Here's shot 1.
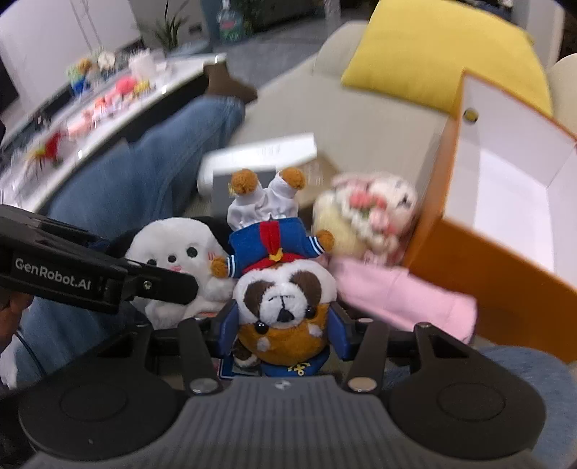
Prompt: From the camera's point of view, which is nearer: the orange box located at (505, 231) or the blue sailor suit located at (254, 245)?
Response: blue sailor suit

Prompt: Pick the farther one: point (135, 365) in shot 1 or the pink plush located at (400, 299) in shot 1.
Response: pink plush located at (400, 299) in shot 1

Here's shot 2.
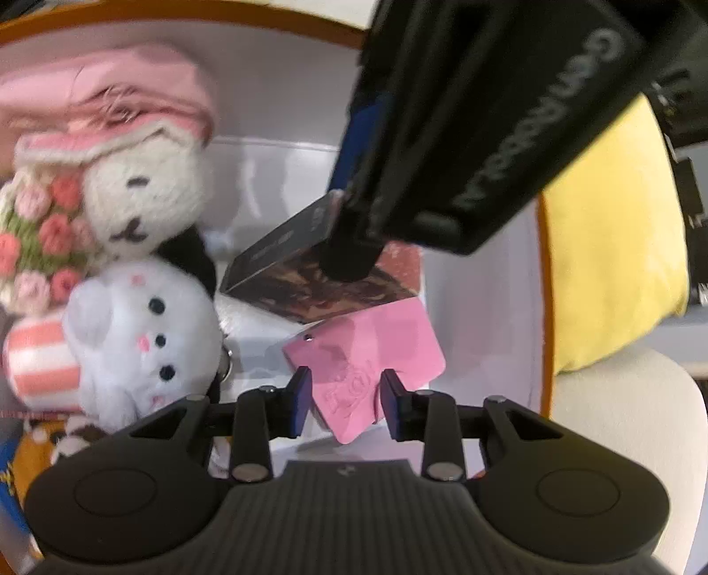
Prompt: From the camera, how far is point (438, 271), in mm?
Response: 241

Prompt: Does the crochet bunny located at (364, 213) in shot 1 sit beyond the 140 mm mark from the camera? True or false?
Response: True.

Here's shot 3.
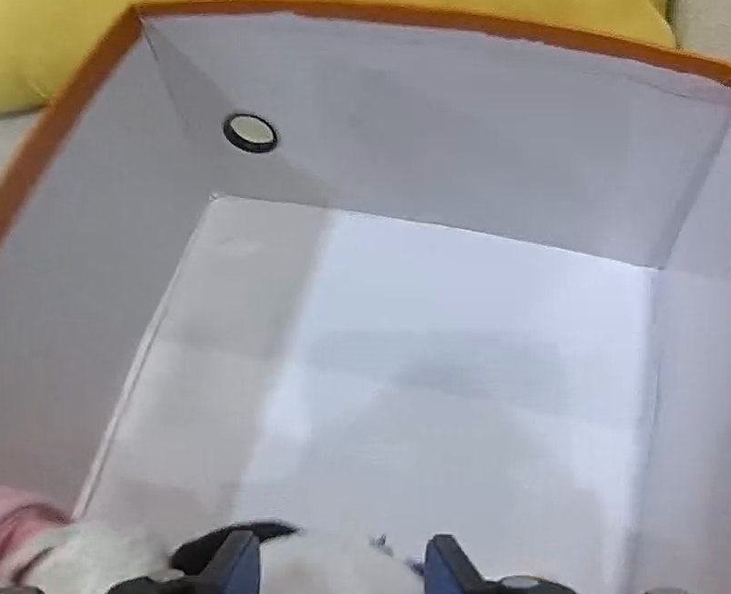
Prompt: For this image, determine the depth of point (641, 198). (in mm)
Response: 251

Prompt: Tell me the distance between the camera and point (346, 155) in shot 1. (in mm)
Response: 347

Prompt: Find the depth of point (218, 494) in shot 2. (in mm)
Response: 48

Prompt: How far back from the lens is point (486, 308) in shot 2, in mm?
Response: 204

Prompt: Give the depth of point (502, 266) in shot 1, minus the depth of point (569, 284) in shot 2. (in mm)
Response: -147

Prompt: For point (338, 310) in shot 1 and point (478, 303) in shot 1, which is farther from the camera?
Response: point (478, 303) in shot 1

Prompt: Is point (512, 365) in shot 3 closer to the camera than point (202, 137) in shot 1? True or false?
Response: True.

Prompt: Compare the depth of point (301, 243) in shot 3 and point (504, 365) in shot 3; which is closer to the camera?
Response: point (504, 365) in shot 3

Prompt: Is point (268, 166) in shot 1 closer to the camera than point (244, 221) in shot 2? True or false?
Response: False.

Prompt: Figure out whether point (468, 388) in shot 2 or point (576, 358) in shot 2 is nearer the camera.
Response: point (468, 388) in shot 2

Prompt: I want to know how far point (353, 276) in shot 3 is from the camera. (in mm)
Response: 290

